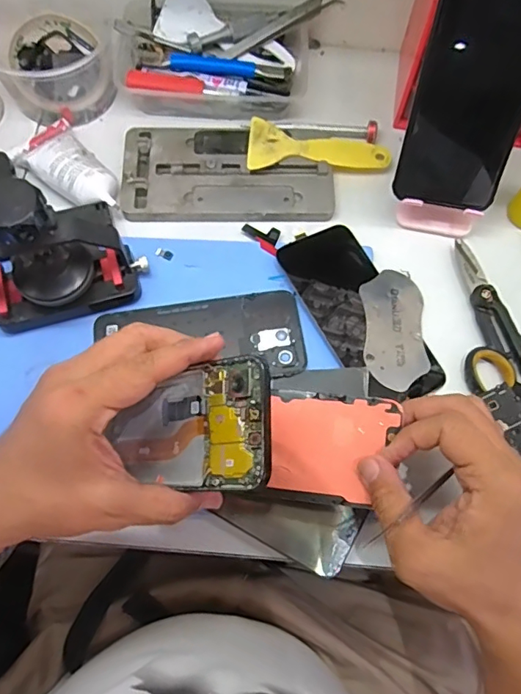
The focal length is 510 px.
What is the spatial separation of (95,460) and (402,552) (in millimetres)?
171

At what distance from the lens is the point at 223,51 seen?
1.579ft

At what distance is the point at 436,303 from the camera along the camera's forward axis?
1.357 ft

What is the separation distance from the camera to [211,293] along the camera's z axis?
1.346ft

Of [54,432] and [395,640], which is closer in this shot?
[54,432]

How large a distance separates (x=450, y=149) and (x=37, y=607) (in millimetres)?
565

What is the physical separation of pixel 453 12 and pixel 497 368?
0.803 ft

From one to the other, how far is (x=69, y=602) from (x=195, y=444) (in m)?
0.309

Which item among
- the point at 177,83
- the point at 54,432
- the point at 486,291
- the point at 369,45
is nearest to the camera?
the point at 54,432

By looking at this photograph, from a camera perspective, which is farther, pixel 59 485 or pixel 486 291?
pixel 486 291

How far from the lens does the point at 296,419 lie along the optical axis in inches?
13.08

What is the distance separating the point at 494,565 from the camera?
26.1 cm

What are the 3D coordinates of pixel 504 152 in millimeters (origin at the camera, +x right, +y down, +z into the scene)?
(180, -142, 379)

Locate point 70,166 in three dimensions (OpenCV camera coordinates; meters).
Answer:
(-0.153, -0.144, 0.425)

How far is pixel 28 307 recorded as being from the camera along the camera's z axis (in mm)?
385

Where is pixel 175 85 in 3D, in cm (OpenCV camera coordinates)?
(-7.5, -22.9, 46.7)

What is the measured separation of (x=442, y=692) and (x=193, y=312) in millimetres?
415

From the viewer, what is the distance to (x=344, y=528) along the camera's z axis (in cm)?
33.8

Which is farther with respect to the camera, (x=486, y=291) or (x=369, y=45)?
(x=369, y=45)

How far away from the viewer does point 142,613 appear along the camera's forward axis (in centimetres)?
43.3

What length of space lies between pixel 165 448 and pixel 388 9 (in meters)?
0.441

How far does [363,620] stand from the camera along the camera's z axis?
48.6 centimetres

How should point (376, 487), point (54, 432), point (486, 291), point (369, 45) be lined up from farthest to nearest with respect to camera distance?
point (369, 45) → point (486, 291) → point (376, 487) → point (54, 432)
